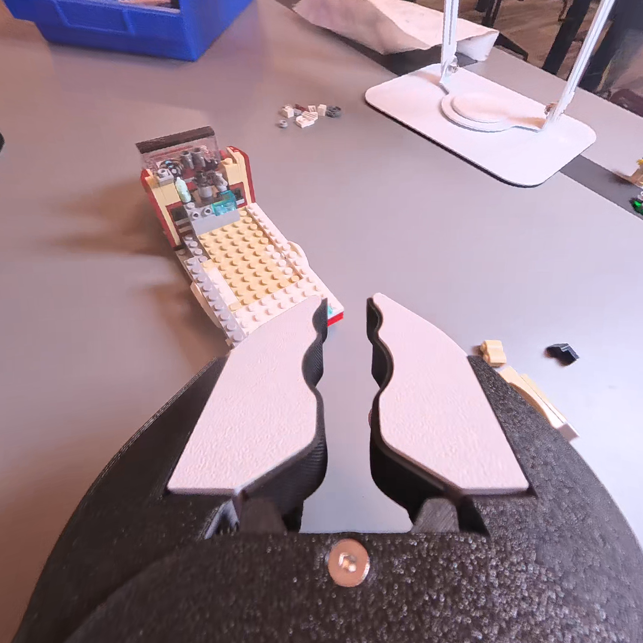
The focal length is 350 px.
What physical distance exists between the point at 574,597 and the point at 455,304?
8.03 inches

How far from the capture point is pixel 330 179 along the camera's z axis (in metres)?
0.309

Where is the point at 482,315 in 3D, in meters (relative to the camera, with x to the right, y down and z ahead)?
(0.111, -0.004, 0.227)

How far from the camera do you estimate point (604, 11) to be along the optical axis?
250mm

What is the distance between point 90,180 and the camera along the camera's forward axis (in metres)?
0.302

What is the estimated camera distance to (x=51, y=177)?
0.993 feet

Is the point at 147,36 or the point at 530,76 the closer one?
the point at 147,36

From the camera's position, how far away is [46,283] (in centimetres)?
24.1

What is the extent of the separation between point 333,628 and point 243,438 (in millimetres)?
38

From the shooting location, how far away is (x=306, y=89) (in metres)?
0.402

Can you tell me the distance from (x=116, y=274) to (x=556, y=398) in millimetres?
292

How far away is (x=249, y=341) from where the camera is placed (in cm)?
10.3

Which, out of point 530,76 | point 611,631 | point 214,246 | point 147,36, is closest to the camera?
point 611,631

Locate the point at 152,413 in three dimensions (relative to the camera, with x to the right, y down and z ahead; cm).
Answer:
(-8.9, 4.9, 19.2)

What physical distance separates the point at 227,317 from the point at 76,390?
3.59 inches

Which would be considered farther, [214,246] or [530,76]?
[530,76]

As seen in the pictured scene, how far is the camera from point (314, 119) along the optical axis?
363mm

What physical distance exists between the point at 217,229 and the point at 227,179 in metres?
0.034

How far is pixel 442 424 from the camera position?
74 mm

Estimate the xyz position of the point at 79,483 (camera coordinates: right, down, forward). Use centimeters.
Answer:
(-11.3, 7.6, 17.4)

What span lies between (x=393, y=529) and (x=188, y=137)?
0.259 m

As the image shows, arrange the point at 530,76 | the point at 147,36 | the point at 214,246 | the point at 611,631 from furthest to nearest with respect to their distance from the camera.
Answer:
1. the point at 530,76
2. the point at 147,36
3. the point at 214,246
4. the point at 611,631
